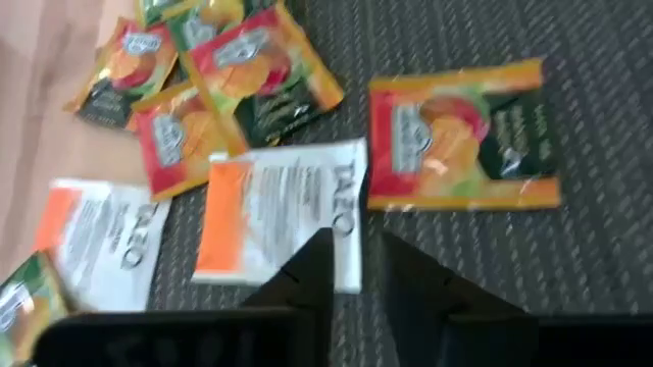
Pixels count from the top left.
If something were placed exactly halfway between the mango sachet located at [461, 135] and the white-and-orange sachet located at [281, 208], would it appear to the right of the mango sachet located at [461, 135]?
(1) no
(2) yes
1
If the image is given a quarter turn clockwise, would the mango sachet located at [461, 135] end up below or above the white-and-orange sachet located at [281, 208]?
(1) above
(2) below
2
